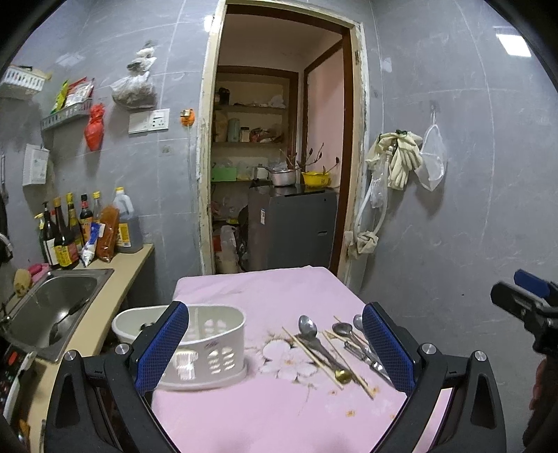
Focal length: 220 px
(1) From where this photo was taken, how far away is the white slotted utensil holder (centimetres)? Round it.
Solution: 23
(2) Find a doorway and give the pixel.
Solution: [279, 157]
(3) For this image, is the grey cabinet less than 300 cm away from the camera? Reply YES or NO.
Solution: YES
